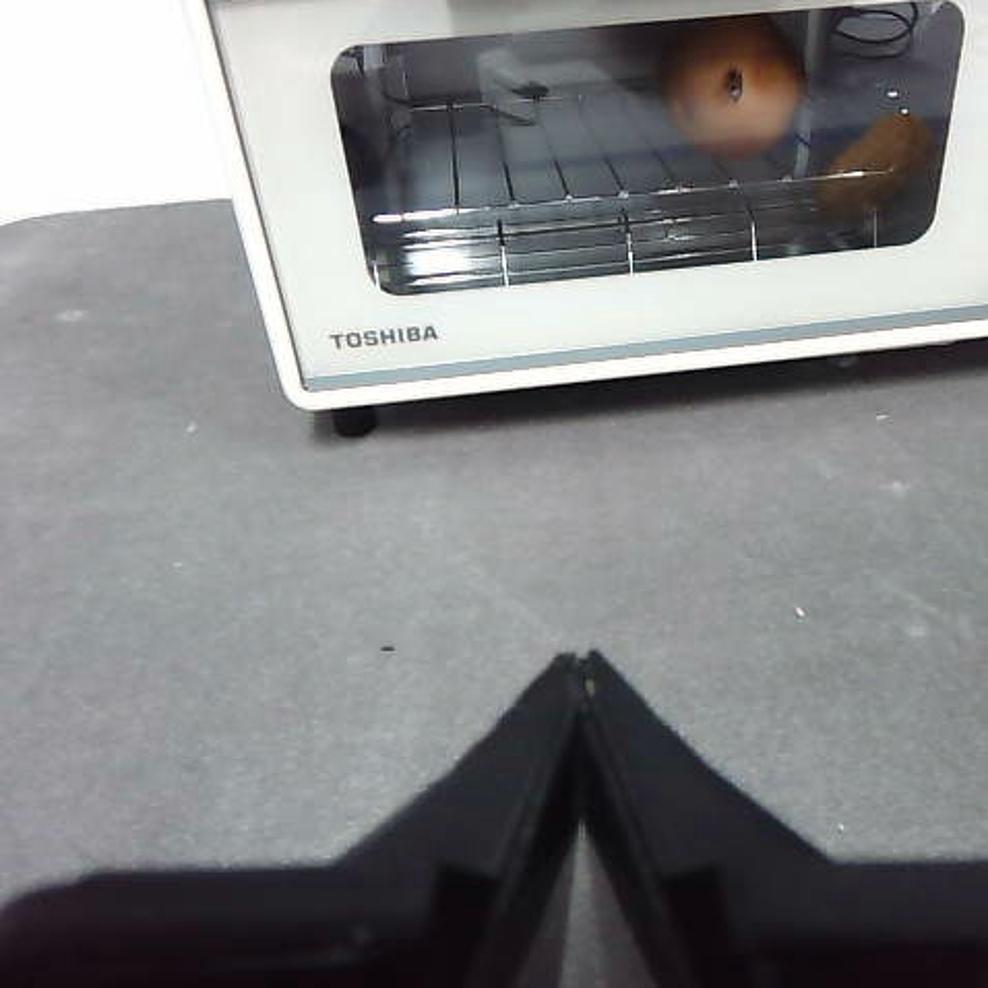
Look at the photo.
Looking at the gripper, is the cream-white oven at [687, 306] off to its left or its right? right
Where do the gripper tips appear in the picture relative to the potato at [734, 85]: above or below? below
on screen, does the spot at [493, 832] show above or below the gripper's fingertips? below
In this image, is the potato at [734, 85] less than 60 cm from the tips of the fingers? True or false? true
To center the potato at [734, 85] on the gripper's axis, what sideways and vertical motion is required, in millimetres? 56 mm right, 90 mm up
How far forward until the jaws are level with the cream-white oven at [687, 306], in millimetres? 278 mm
